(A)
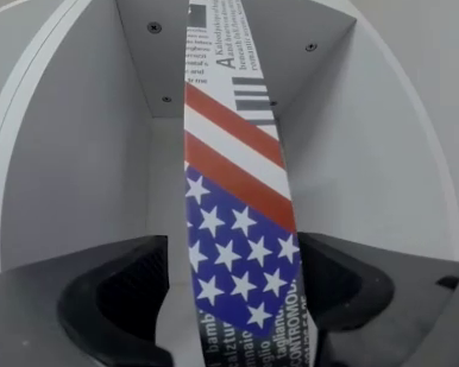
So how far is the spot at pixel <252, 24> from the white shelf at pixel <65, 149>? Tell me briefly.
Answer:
About 8.0 in.
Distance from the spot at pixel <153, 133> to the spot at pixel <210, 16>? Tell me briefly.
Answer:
approx 10.2 in
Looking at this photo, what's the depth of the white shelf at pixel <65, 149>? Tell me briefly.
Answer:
About 3.5 in.
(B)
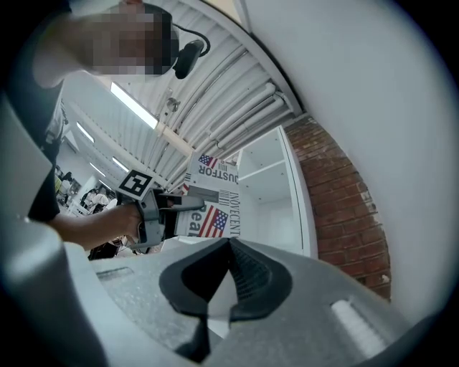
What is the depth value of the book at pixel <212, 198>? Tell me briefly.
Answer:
Approximately 10.2 in.
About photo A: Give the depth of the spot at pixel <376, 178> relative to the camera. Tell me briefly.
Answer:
5.9 in, roughly.
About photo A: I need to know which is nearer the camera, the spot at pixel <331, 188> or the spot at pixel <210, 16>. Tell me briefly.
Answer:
That would be the spot at pixel <210, 16>.
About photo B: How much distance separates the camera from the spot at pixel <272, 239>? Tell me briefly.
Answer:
It's 19.0 in away.
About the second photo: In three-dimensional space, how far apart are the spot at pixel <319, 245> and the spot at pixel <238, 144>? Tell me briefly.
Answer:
Approximately 57.1 in.
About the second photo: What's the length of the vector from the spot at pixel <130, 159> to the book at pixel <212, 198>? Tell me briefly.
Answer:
Best guess: 173.5 in.
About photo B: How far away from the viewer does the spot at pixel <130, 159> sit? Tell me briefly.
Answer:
The camera is 115.7 in from the spot at pixel <130, 159>.
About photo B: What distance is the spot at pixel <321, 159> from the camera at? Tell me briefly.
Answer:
It's about 24.1 in away.
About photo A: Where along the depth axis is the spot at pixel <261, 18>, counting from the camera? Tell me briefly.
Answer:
Around 5.3 in.
